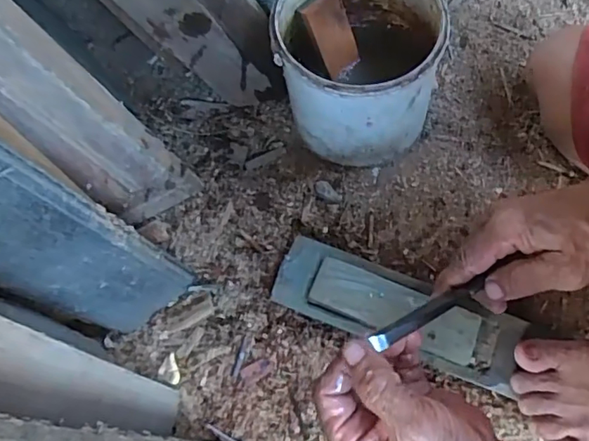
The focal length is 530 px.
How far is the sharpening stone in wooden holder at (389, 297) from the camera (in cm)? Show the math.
Edges: (278, 271), (515, 362)
Real span ≈ 26.9 cm
Span in the image = sqrt((515 - 278)^2 + (362 - 271)^2) = 254 px
Distance from the camera = focal length * real span / span in the image = 530 * 26.9 / 254 = 56.1 cm
